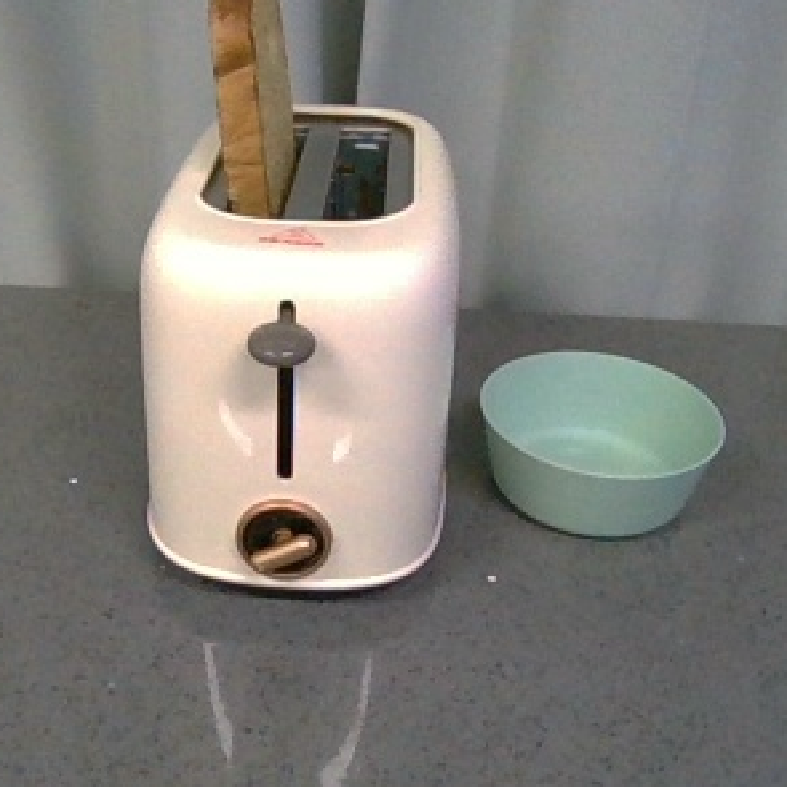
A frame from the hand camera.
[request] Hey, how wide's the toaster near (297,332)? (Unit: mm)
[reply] The real width of the toaster near (297,332) is roughly 119 mm.
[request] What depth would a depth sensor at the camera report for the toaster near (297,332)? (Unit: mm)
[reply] The distance from the camera to the toaster near (297,332) is 372 mm.
